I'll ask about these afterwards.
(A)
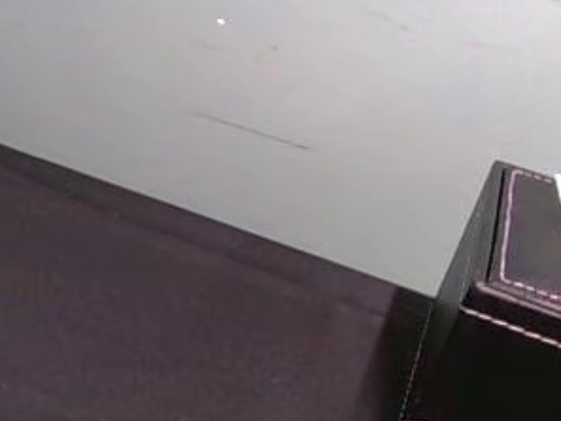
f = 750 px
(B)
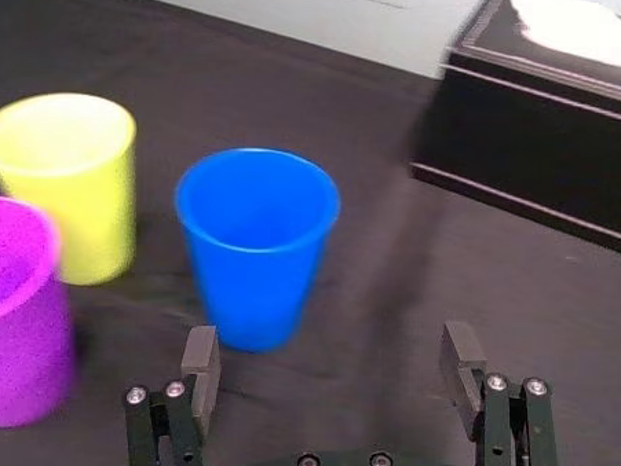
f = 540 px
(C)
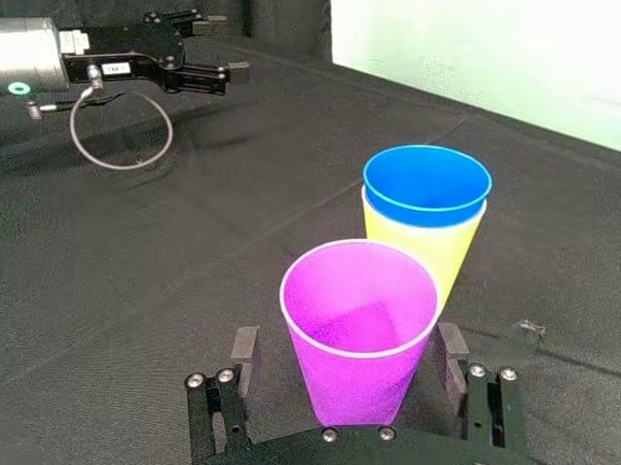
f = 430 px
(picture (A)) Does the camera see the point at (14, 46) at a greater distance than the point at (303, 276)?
Yes
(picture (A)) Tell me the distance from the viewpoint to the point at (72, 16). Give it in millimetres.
~713 millimetres
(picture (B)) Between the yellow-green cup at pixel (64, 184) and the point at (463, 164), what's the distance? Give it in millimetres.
~240 millimetres
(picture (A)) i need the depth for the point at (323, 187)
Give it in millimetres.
~707 millimetres
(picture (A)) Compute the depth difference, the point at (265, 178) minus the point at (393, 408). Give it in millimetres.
~381 millimetres
